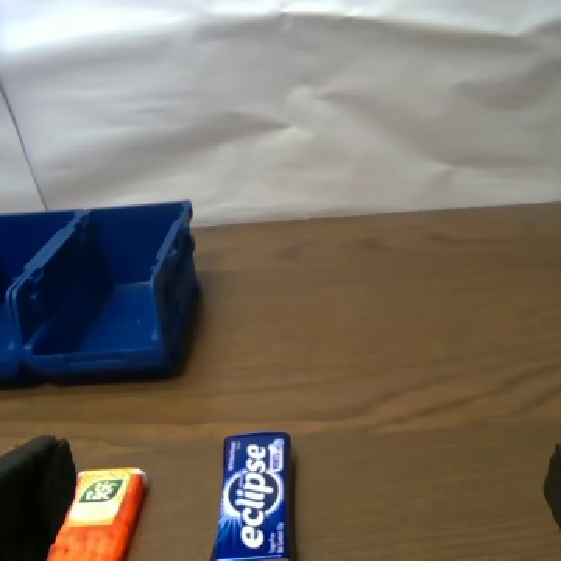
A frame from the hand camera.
Question: Distance between end-effector fingertips and the blue pack at (257,490)? Answer in a sentence.
Answer: From the fingertips, the distance to the blue pack at (257,490) comes to 18.4 centimeters.

